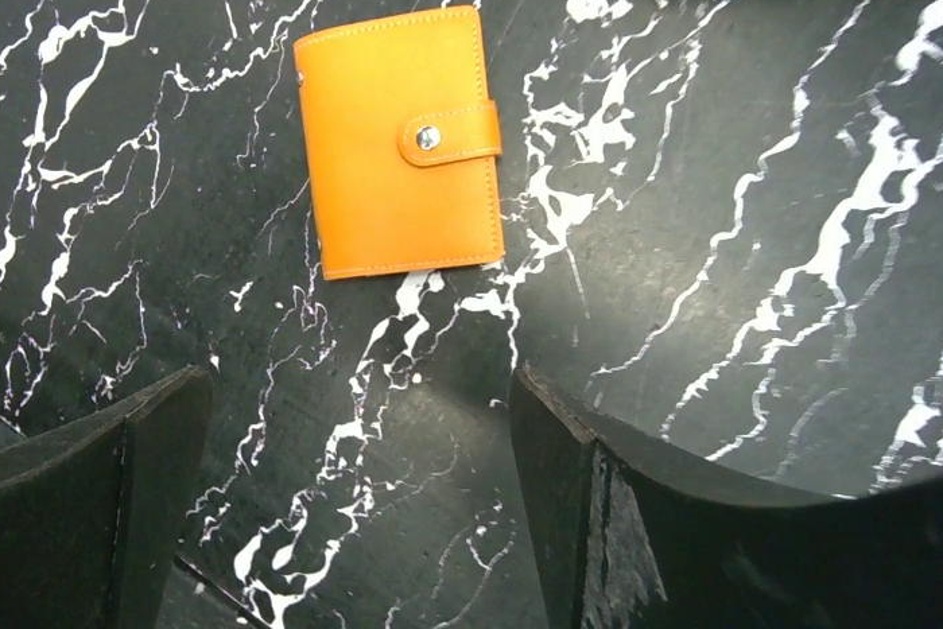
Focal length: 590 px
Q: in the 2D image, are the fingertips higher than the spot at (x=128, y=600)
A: Yes.
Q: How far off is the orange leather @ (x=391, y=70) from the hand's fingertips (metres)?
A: 0.146 metres.
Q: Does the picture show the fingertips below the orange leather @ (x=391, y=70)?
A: Yes.
